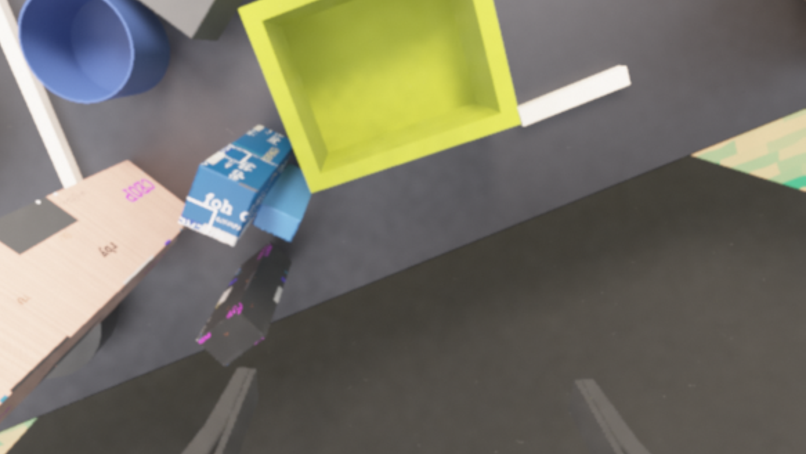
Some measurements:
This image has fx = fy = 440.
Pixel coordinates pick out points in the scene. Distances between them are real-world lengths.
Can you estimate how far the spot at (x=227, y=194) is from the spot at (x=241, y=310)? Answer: About 7.8 cm.
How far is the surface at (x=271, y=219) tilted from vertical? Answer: About 90 degrees.
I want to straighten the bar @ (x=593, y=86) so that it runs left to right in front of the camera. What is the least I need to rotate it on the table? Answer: About 21 degrees.
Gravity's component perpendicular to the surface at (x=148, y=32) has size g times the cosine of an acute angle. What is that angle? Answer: About 90 degrees.
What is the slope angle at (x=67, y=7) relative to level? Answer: About 90 degrees.
